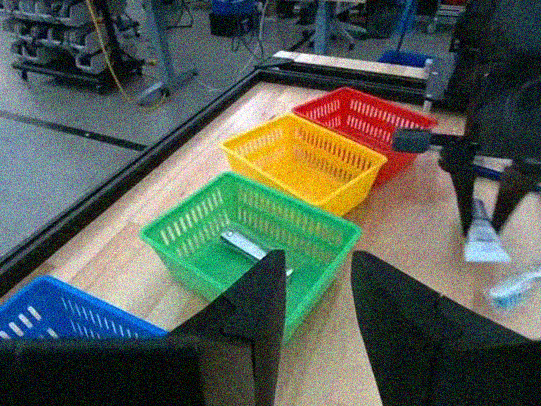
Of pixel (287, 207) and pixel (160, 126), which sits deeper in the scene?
Pixel (160, 126)
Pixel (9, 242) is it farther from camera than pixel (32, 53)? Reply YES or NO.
NO
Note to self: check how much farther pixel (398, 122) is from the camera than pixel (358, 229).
18.5 cm
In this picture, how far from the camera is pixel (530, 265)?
33.1 cm
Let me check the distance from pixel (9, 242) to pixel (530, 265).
185.4 cm
